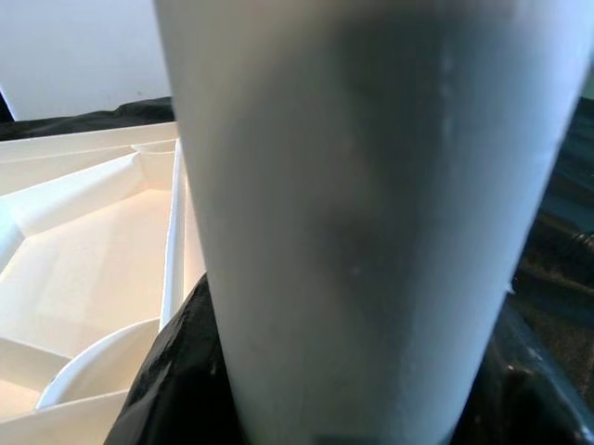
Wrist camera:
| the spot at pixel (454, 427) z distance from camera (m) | 0.062 |
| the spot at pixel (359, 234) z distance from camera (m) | 0.050 |
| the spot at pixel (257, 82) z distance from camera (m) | 0.045 |
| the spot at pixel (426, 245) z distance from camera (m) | 0.052 |
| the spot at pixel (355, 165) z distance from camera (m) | 0.046 |
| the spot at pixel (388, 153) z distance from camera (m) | 0.046 |
